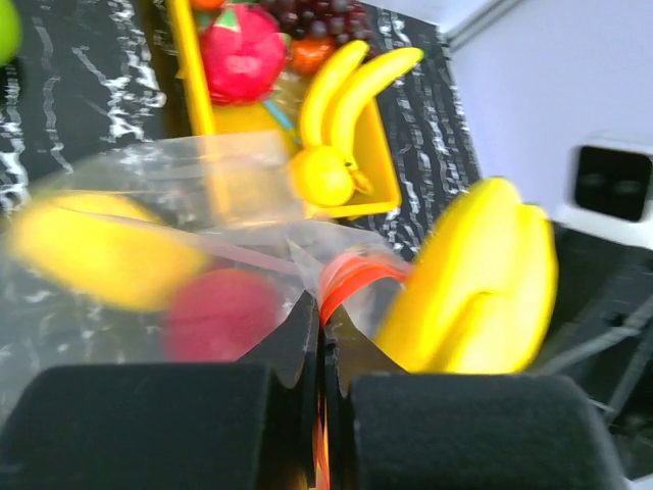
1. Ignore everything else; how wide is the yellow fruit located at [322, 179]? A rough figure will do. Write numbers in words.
Six centimetres
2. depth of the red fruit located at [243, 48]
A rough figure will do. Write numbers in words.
Forty centimetres
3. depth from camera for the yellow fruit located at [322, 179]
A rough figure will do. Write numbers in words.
Forty-five centimetres
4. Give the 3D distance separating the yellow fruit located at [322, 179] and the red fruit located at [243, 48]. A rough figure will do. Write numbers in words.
Sixteen centimetres
